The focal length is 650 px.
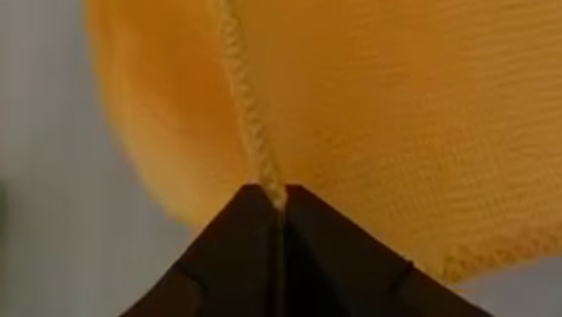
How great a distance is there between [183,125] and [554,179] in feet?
0.252

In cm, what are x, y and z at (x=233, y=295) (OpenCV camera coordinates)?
(-0.5, 1.4, 6.9)

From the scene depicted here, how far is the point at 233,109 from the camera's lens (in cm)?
13.3

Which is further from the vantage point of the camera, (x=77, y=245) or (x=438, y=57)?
(x=77, y=245)

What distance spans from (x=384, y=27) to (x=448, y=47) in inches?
0.54

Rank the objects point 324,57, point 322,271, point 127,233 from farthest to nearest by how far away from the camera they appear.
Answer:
point 127,233, point 324,57, point 322,271

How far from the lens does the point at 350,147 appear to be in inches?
5.34

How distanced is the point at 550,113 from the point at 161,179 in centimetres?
8.2

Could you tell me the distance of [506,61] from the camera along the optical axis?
0.136m

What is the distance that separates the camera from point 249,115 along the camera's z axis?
131 mm

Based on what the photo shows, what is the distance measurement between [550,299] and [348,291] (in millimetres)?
90

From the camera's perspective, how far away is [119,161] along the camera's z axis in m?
0.155

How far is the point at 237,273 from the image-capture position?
74mm

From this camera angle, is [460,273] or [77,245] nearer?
[460,273]

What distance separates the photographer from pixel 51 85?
0.154 meters

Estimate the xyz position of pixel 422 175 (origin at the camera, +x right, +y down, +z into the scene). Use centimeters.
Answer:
(2.9, 0.3, 13.8)

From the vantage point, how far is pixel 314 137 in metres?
0.134

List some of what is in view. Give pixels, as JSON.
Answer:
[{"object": "hem", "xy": [249, 125]}]
